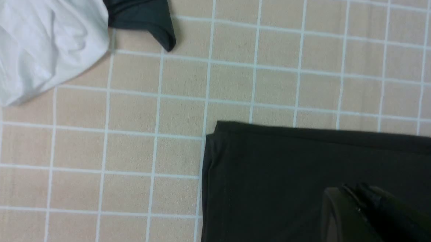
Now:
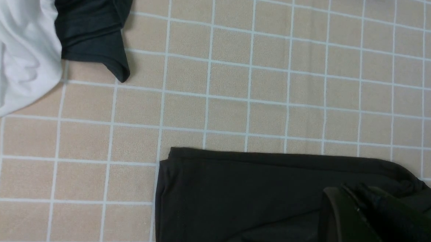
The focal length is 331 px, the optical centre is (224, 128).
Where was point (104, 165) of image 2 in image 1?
[152, 137]
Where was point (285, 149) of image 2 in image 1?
[337, 125]
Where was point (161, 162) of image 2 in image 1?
[207, 136]
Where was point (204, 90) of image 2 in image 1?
[252, 59]
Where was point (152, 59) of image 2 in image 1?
[199, 28]
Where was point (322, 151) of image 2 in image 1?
[378, 128]
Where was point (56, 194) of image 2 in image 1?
[107, 165]
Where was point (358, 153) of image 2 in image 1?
[417, 131]
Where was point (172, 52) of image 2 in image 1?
[219, 18]
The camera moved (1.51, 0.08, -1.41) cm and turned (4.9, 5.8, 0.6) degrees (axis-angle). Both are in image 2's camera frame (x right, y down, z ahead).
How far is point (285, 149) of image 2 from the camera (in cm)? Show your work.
Same point in image 1: (337, 125)
Lens distortion: small
Corrected for the turn = (337, 125) rotated by (-4.9, -5.8, -0.6) degrees = (301, 152)
Disparity in x = 301 − 285 = 16 px
Pixels from centre = 301 − 224 = 77 px
Depth = (focal length × move right − pixels from centre × move ahead) / disparity = (331 × 1.51 − 77 × (-1.41)) / 16 = (499.81 − (-108.57)) / 16 = 608.38 / 16 = 38.0 cm
